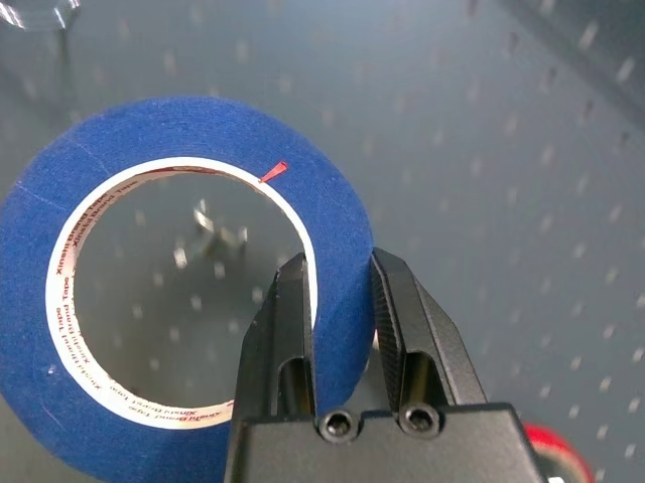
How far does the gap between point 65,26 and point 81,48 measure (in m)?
0.013

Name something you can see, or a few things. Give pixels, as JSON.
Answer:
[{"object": "blue tape", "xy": [122, 161]}, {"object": "hook", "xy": [218, 233]}]

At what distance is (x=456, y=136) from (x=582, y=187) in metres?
0.084

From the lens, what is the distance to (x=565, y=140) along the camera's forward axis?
231 millimetres

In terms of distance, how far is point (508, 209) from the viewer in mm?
240

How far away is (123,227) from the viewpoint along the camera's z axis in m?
0.226

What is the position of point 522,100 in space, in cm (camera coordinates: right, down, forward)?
(11.8, -8.2, 22.6)

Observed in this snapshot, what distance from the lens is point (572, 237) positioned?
0.245 metres

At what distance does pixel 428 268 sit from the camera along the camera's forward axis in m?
0.250

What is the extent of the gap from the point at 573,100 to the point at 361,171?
12.8 centimetres

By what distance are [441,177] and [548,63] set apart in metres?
0.085

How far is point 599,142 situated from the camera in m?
0.231

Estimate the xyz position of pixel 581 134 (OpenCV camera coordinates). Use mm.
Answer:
(155, -63, 230)

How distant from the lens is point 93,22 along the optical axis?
8.42 inches

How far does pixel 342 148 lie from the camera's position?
23.6cm
